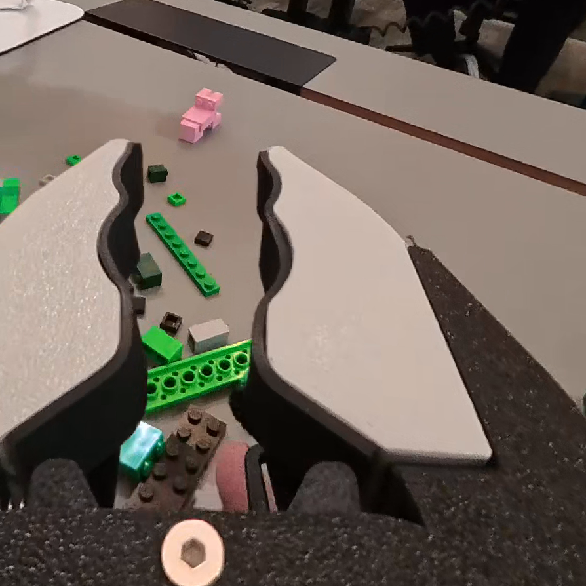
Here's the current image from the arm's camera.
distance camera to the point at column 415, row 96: 47.8 cm.
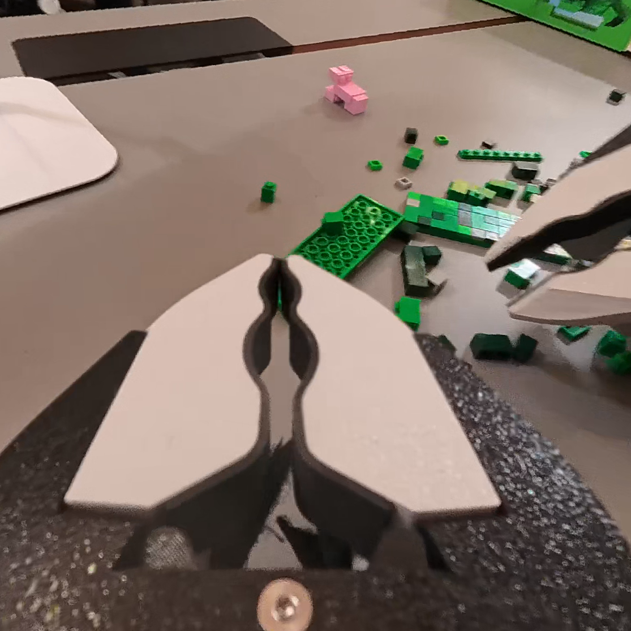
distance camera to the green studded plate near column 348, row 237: 25.4 cm.
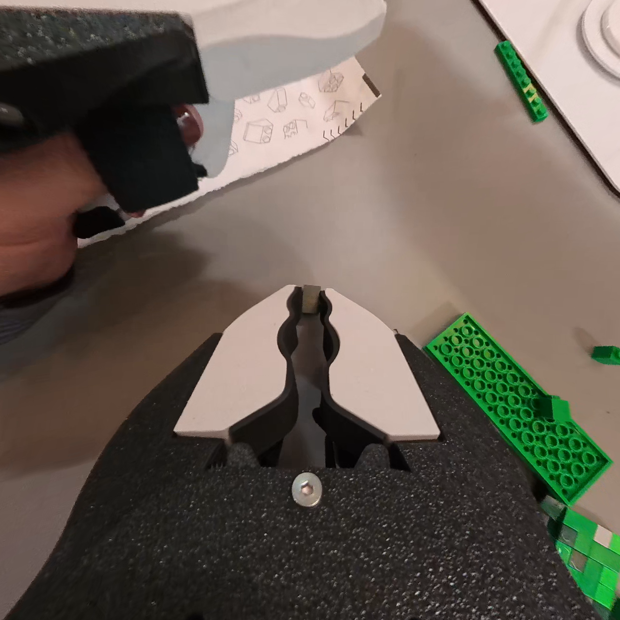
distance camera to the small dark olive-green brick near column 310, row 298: 14.4 cm.
